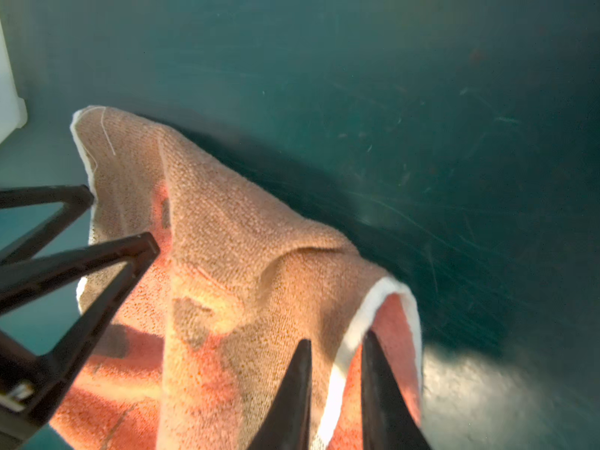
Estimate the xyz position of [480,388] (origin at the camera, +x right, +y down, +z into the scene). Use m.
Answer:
(0.069, 0.059, 0.093)

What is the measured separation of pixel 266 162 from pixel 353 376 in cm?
9.9

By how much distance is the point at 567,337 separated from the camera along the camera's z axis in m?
0.08

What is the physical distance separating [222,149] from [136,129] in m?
0.06

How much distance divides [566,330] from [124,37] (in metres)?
0.27

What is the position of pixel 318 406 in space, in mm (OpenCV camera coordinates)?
(8, 68, 106)

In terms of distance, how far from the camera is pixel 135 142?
0.16m

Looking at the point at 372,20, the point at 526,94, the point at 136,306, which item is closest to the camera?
the point at 526,94

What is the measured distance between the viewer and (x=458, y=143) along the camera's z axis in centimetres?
8.5

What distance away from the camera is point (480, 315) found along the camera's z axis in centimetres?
9.0

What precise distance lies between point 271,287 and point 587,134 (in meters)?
0.12

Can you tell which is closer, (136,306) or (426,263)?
(426,263)

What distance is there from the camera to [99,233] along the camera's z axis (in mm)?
190

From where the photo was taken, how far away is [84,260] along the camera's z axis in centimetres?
12.2

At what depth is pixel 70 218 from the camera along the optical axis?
6.86 inches

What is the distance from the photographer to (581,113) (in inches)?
2.65

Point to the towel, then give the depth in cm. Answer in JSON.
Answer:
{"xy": [236, 273], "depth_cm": 11.8}
